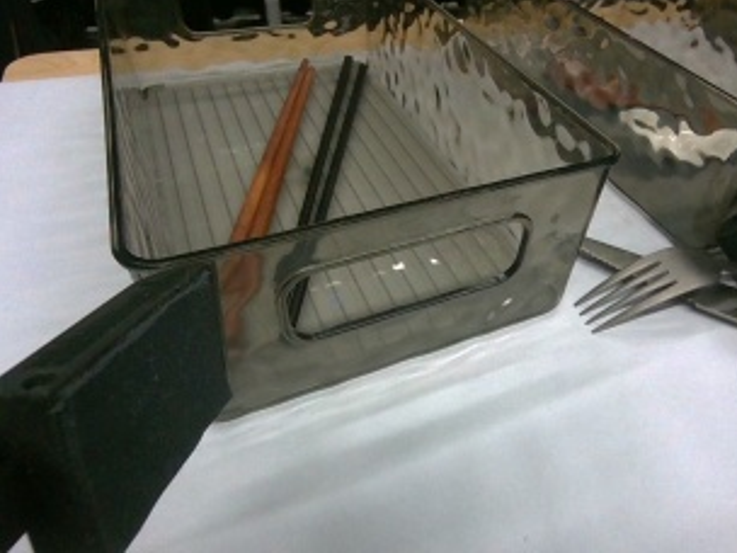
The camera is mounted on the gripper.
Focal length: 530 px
the fork, width Answer: 0.8 inches
How far do you reckon the knife at x=721, y=301 is from the fork at x=675, y=270? Answer: 1.1 inches
what is distance of the fork to the camera Answer: 8.8 inches
